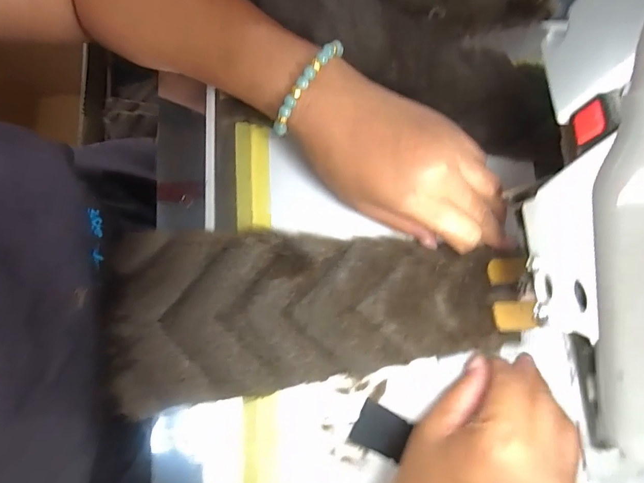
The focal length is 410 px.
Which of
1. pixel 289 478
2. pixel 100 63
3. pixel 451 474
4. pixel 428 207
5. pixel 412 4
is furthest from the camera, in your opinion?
pixel 100 63

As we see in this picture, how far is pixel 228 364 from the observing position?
0.839 feet

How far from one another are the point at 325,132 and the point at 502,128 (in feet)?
0.466

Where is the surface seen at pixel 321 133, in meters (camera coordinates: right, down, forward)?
(-0.001, -0.065, 0.243)

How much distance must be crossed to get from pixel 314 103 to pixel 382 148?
0.049 meters

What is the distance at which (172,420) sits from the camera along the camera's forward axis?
0.260m

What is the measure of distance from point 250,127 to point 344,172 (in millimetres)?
95

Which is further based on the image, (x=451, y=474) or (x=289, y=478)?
(x=289, y=478)

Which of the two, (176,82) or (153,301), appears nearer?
(153,301)

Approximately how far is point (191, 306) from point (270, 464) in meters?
0.114

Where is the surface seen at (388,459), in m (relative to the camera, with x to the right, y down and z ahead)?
(0.043, 0.141, 0.268)

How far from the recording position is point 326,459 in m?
0.265

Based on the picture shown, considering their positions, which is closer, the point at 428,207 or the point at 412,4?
the point at 428,207

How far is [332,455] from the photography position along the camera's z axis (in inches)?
10.46

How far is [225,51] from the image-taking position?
0.800ft

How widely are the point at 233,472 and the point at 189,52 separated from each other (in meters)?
0.275

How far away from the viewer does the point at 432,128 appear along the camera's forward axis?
0.788 feet

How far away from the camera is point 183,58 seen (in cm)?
27.1

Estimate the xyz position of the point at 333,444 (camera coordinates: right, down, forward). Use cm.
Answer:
(0.7, 13.2, 26.7)

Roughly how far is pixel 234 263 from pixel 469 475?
0.175m

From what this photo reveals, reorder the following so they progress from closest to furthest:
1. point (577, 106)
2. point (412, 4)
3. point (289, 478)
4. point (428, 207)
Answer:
point (577, 106)
point (428, 207)
point (289, 478)
point (412, 4)

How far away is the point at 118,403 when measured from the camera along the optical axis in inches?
9.97

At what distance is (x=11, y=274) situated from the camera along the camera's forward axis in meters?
0.183
